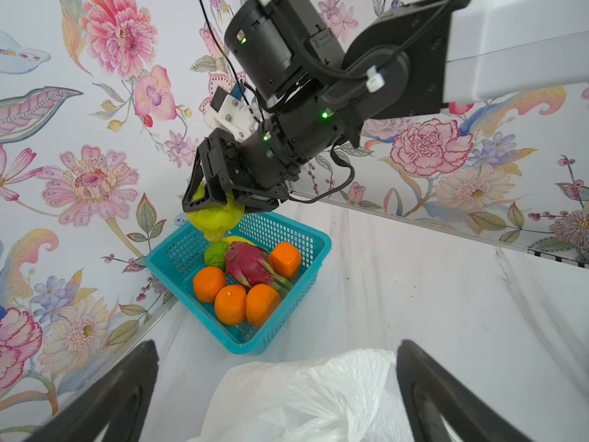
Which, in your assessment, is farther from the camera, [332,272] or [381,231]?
[381,231]

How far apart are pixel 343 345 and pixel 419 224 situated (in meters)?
0.412

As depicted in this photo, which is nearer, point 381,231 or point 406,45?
point 406,45

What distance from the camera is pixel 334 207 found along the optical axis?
72.2cm

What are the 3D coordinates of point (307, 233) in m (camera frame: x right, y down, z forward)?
(0.025, 0.023, 0.519)

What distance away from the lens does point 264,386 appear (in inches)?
7.26

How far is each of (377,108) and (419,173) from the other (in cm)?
51.1

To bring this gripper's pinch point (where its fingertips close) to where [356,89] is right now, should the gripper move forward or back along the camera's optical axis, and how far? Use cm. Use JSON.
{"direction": "forward", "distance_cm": 7.5}

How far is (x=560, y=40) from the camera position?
0.443ft

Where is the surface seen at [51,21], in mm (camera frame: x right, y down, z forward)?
(-361, -276, 335)

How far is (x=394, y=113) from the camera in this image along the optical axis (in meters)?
0.181

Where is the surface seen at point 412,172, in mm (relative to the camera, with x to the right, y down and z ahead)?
(288, -112, 631)

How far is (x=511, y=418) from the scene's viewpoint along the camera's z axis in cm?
35.4

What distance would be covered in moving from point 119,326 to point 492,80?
0.689 metres

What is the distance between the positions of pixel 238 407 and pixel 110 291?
1.538ft

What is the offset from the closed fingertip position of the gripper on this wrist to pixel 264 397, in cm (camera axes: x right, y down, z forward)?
(-1.4, 7.0, 8.5)

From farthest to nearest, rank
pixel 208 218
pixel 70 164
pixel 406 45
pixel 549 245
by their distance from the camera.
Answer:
pixel 549 245
pixel 70 164
pixel 208 218
pixel 406 45

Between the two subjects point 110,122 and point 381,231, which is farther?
point 381,231

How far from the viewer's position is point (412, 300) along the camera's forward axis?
0.491 meters

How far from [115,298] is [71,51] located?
43.2 cm

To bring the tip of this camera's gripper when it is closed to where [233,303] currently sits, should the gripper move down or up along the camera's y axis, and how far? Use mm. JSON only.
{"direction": "down", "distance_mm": 101}

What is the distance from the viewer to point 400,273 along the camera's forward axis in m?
0.534

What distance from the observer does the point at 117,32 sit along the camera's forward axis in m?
0.403

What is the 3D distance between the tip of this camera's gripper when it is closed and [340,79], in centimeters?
17.0

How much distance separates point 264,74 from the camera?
0.200 metres

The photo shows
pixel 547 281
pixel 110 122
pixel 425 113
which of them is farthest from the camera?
pixel 547 281

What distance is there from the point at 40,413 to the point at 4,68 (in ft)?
1.800
